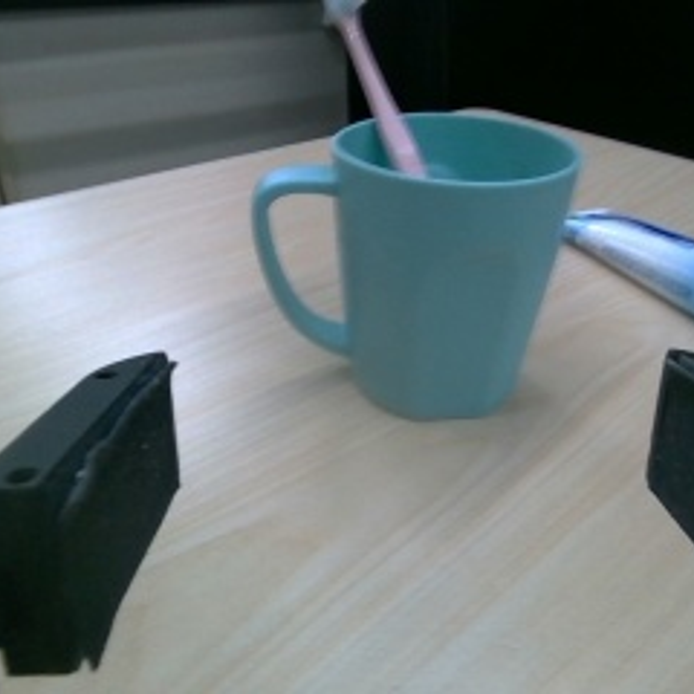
Is the mug under 20 cm wide? Write 1 for yes and 0 for no. 1
What displacement of the toothbrush located at [400, 157], in camera-frame left/right, up/down and forward/back, would make it coincide with the mug located at [449, 238]? right: 1.3 cm; down: 3.6 cm; back: 3.3 cm
